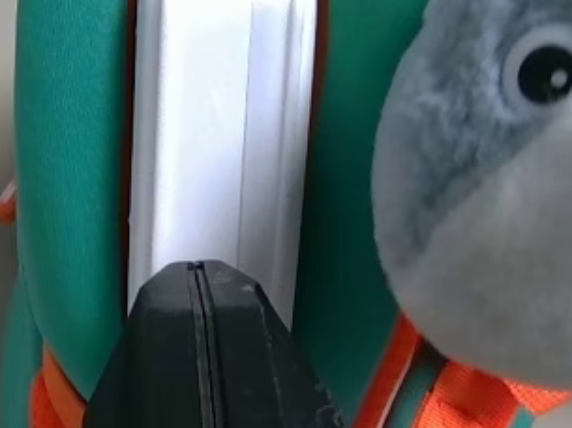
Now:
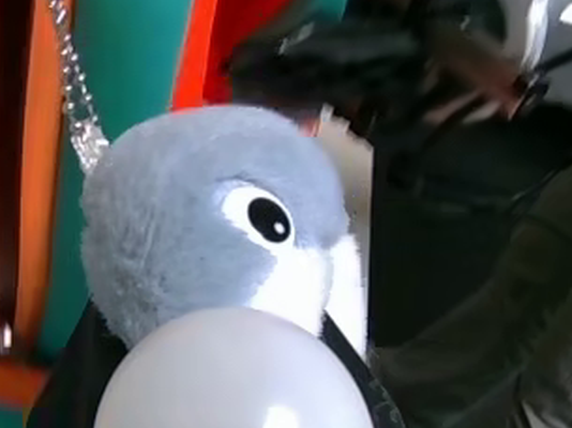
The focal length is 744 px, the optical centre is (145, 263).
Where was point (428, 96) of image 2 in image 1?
out of view
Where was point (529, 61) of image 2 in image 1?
out of view
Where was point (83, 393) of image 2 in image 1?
on the gripper
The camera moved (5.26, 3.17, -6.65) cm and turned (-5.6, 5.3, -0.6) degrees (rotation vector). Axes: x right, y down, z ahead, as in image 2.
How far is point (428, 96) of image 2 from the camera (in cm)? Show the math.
Match in image 1: out of view, so can't triangulate
Estimated depth ≈ 28.9 cm
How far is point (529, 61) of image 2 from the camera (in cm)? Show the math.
Match in image 1: out of view, so can't triangulate
Estimated depth ≈ 27.9 cm
